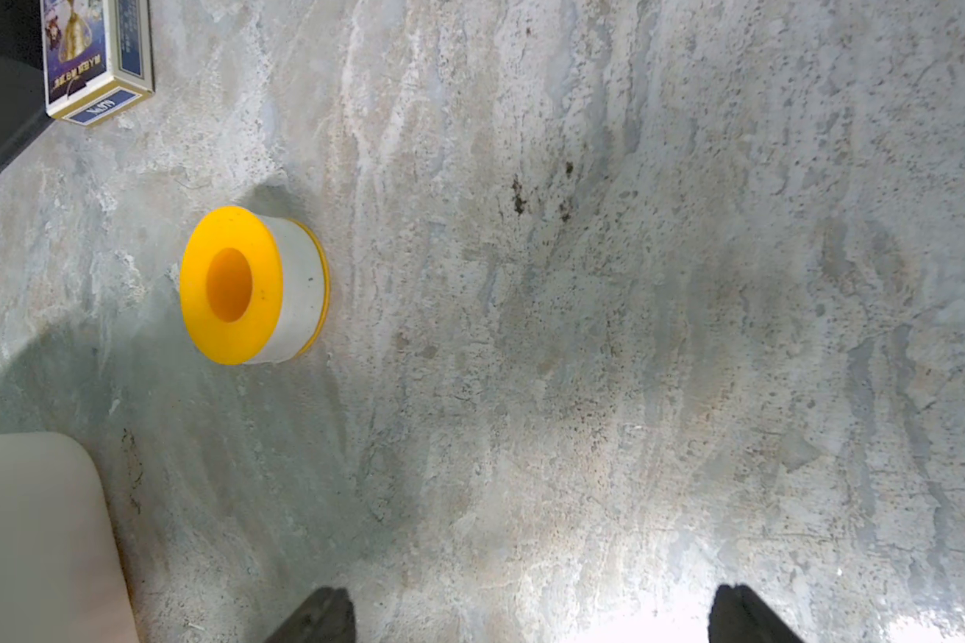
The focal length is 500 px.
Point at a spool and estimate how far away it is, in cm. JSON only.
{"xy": [254, 283], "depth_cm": 18.2}
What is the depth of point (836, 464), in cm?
12.7
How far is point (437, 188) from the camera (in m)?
0.176
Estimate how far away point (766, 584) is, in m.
0.134
